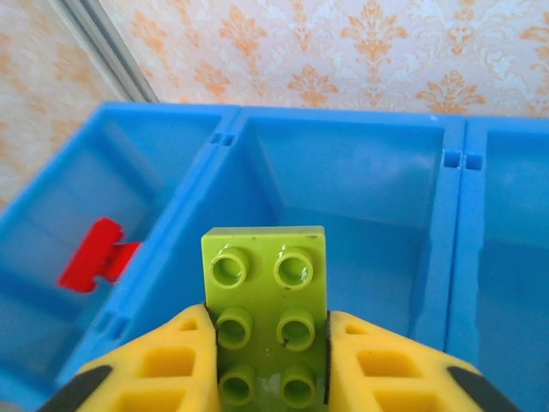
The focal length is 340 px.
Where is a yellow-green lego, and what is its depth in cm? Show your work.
Location: (268, 292)
Edges: (212, 321), (327, 317)
Size in pixels = √((327 - 212)² + (321 - 317)²) = 115 px
Physical size ≈ 2.9 cm
Depth = focal length · physical size / size in pixels = 340 · 2.9 / 115 = 8.6 cm
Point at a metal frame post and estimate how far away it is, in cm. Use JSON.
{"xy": [104, 43], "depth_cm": 44.2}
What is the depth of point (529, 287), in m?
0.234
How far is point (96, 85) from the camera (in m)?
0.470
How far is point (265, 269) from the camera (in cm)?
8.5
